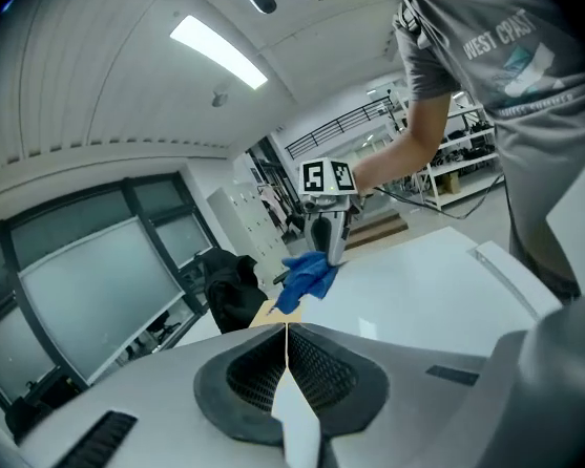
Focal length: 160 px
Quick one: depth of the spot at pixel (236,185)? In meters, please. 2.520 meters
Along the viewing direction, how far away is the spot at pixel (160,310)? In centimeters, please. 149.7 centimeters
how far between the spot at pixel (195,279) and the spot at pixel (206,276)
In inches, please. 65.5 inches
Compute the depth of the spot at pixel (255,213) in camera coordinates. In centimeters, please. 272.6 centimeters
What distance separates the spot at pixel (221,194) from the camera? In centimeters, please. 226.6 centimeters
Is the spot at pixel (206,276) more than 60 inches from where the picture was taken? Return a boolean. False
